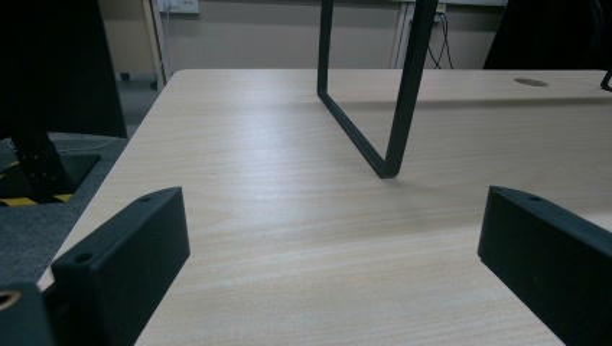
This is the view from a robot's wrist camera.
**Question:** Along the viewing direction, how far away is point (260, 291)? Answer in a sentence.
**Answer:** That's 13.6cm.

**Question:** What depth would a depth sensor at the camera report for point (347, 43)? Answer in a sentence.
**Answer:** It's roughly 154.6cm from the lens.

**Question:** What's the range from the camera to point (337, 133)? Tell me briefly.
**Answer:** 28.9cm, roughly.

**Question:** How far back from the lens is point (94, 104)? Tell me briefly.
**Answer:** Maybe 112.4cm.

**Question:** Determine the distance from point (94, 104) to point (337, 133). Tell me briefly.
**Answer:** Close to 116.7cm.

